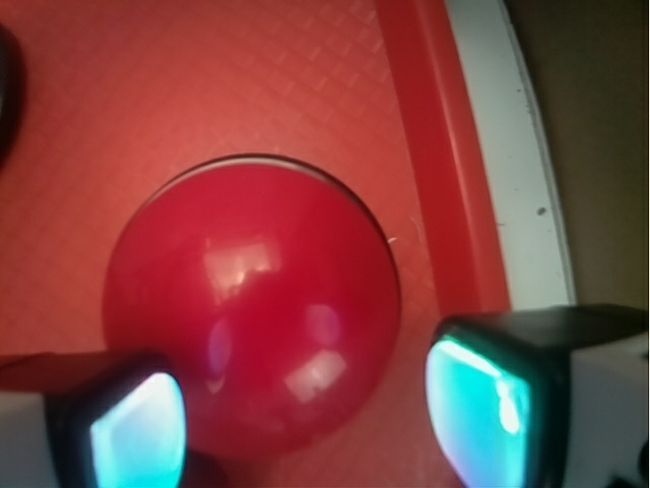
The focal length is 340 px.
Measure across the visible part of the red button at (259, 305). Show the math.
Real size ≈ 7.1 cm
Endpoints: (162, 189), (352, 414)
Size in pixels = sqrt((352 - 162)^2 + (414 - 189)^2) = 294 px
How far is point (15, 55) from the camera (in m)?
0.104
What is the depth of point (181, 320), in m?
0.074
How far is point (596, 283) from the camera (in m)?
0.119
